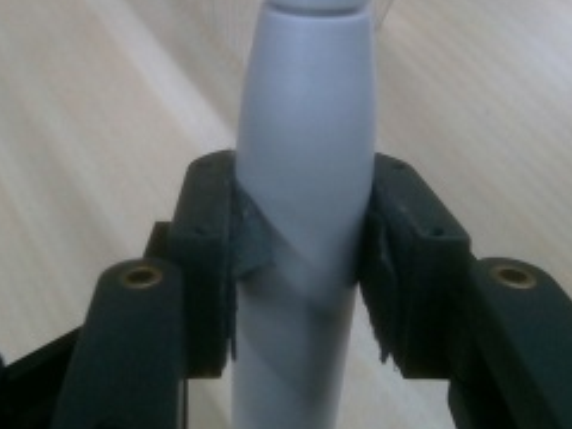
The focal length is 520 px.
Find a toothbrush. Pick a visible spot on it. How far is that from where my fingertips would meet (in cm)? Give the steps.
Where the fingertips would meet: at (288, 187), depth ≈ 11.2 cm
Toothbrush: at (306, 127), depth ≈ 8.0 cm
Ahead = object depth − fingertip depth = 8.0 − 11.2 = -3.2 cm
Right of the fingertips ≈ 0.0 cm
Down from the fingertips ≈ -1.1 cm
Total distance = √(ahead² + right² + down²) = √((-3.2)² + 0.0² + (-1.1)²) = 3.4 cm
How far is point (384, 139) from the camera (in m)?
0.250
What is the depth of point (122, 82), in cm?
25.8
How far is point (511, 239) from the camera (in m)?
0.231
